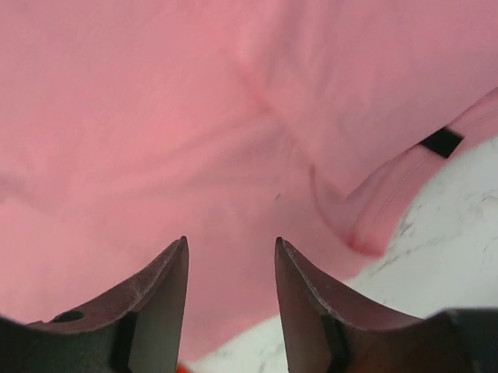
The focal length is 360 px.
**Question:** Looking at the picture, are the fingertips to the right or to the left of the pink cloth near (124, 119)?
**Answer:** right

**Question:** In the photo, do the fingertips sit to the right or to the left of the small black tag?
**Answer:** left

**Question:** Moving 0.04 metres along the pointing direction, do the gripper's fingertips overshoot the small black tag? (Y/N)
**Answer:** N

